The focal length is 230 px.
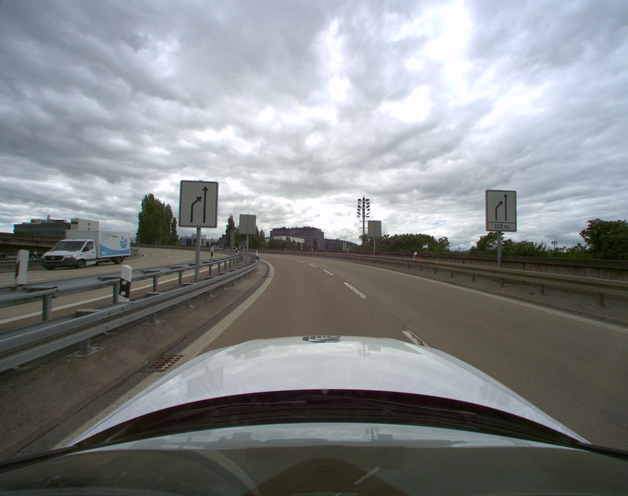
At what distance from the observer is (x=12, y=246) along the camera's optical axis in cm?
5366

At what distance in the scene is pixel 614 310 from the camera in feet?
15.9

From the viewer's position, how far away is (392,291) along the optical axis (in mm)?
7855

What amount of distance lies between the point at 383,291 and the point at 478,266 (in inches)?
154

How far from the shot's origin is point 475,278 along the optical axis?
9.81 metres

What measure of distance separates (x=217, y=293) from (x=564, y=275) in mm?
10764

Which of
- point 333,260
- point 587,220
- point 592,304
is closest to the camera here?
point 592,304

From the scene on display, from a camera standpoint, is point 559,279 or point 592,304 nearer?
point 592,304

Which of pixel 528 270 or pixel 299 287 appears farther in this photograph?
pixel 299 287

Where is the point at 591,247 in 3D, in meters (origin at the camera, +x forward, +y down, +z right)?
(48.99, 0.15, 56.86)

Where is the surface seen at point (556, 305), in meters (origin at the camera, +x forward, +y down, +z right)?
(5.54, 1.36, 5.61)

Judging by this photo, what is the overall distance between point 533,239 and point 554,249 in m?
9.56

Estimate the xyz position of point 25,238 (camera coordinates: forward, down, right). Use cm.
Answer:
(6276, -201, -7817)

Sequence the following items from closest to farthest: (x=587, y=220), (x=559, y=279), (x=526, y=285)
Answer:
1. (x=559, y=279)
2. (x=526, y=285)
3. (x=587, y=220)

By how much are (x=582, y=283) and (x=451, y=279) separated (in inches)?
171

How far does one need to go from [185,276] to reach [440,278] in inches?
439

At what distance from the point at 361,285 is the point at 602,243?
6267 centimetres

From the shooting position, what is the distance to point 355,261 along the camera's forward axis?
22174mm

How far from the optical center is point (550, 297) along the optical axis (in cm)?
616

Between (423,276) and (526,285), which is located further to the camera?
(423,276)

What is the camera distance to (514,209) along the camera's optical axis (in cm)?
911

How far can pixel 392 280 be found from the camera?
10270 millimetres

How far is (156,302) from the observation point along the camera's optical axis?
14.0ft
